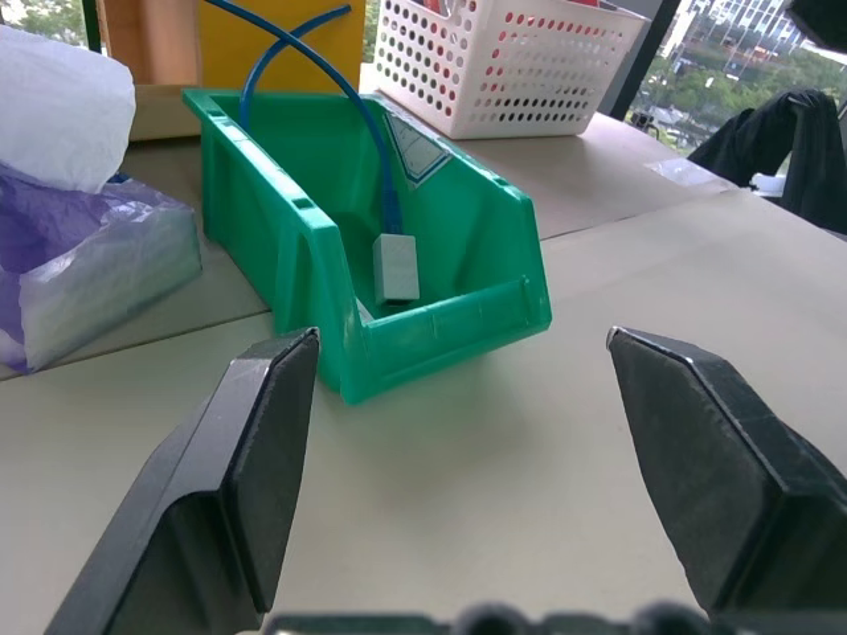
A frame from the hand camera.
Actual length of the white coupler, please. 37 mm
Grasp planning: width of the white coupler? 23 mm
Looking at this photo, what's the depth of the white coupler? 278 mm
